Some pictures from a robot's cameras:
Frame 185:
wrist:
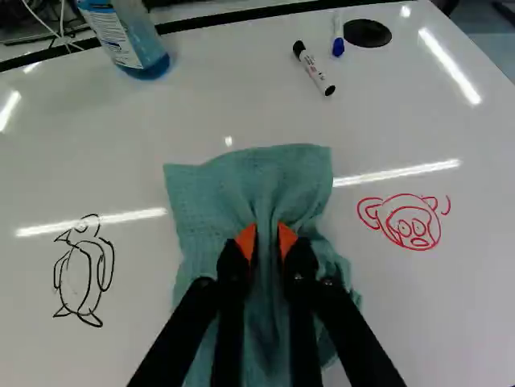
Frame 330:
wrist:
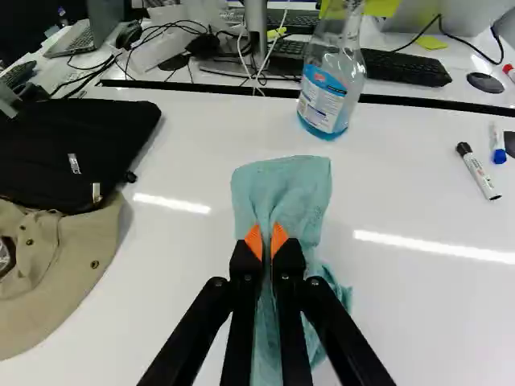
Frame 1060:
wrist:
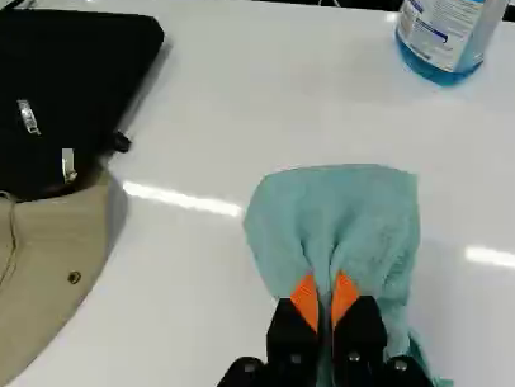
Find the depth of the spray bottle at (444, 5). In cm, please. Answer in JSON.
{"result_cm": 28.9}
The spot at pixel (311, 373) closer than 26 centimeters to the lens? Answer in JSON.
{"result": true}
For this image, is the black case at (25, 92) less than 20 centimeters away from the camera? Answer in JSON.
{"result": false}
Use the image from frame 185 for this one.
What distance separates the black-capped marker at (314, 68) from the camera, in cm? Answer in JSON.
{"result_cm": 28.7}
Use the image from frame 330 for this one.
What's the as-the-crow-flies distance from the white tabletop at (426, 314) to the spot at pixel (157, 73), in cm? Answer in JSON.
{"result_cm": 75.2}
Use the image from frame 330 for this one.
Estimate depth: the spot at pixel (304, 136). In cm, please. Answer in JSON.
{"result_cm": 39.1}
